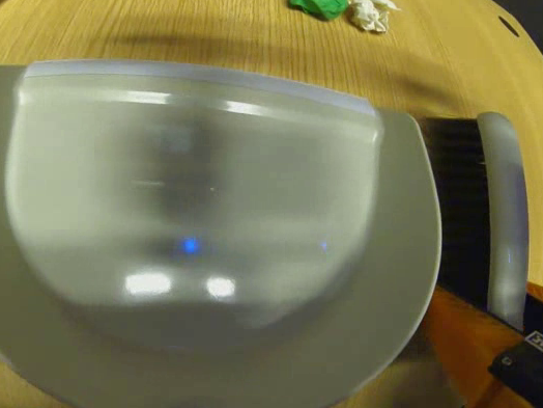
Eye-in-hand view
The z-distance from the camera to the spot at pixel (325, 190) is 15 centimeters.
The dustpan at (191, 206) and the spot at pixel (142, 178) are 2 centimeters apart.
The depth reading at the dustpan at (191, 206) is 13 centimeters.
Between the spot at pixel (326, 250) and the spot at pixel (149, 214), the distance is 8 centimeters.
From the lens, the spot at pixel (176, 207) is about 13 centimeters away.
